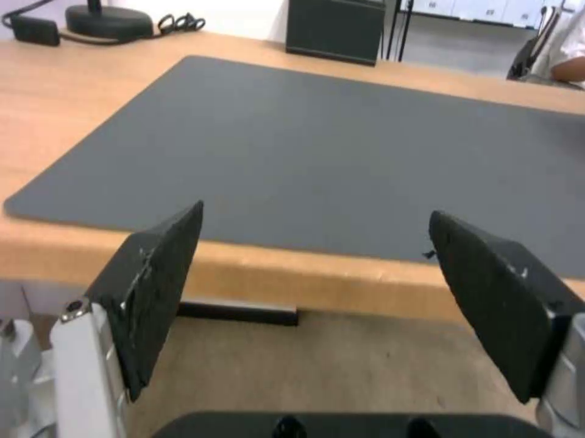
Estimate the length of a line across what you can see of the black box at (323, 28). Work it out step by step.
Physical span ≈ 20.3 cm
Endpoints: (287, 25), (382, 33)
Span in pixels = sqrt((382 - 287)^2 + (33 - 25)^2) = 95 px
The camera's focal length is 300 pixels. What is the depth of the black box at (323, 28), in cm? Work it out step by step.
Depth = focal length * physical span / span in pixels = 300 * 20.3 / 95 = 64.1 cm
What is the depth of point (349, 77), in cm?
54.0
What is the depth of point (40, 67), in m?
0.386
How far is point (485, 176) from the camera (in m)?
0.313
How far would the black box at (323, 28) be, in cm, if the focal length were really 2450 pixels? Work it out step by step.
Depth = focal length * physical span / span in pixels = 2450 * 20.3 / 95 = 523.5 cm
